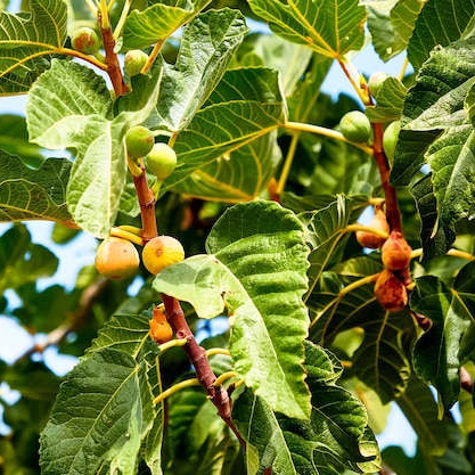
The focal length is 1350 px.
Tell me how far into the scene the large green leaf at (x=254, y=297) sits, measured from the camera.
3.5 feet

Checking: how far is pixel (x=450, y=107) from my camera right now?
3.8 feet

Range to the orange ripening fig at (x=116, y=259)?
3.7 feet

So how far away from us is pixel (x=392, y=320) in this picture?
4.8 feet

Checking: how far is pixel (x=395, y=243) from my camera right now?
4.3 feet

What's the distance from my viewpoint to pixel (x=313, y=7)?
4.3 feet

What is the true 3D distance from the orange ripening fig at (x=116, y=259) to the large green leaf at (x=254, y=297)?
0.4 feet

